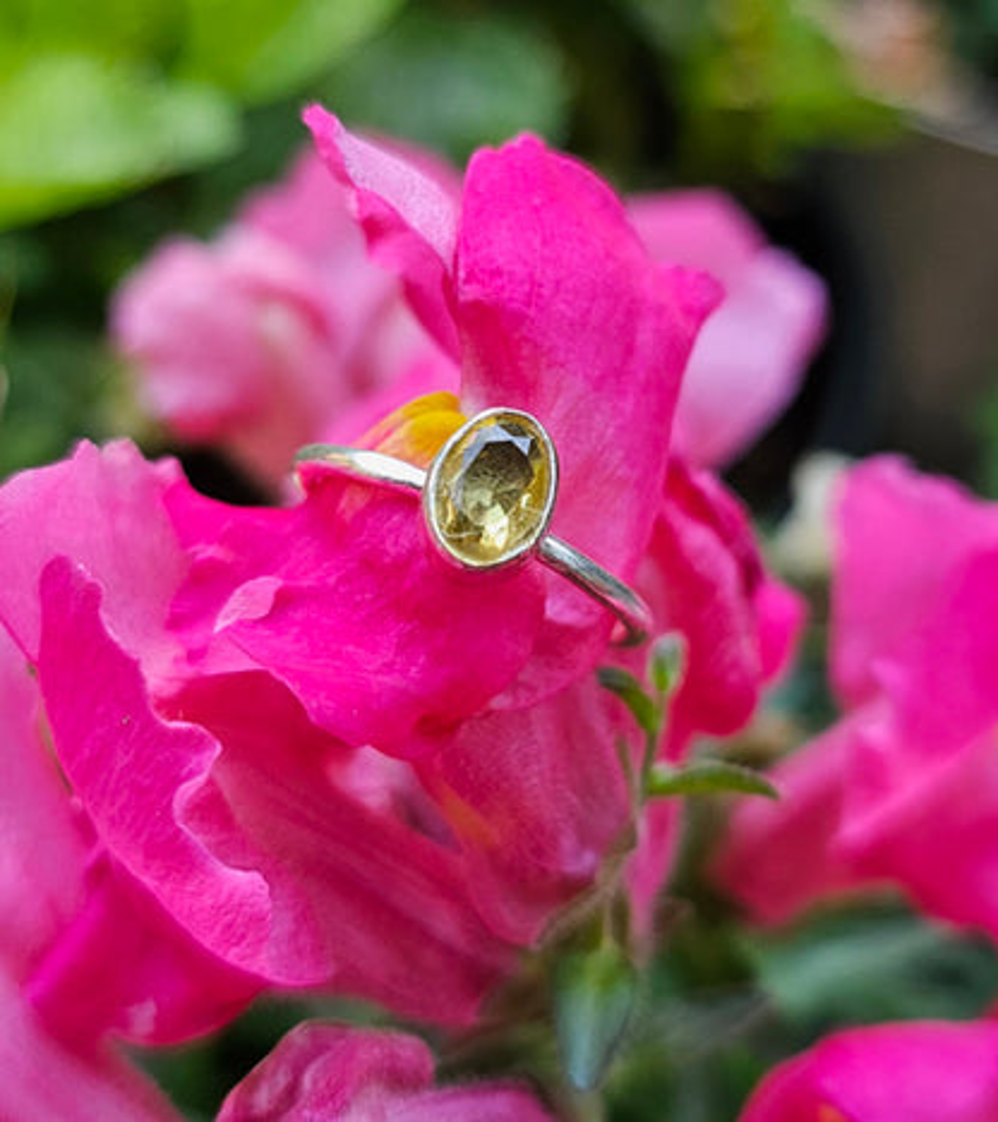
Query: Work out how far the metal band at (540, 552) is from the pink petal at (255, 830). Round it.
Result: Approximately 1 inch
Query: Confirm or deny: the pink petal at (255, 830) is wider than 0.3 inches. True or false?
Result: True
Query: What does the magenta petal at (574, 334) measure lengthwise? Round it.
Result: Approximately 1 inch
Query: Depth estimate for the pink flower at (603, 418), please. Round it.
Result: Approximately 5 inches
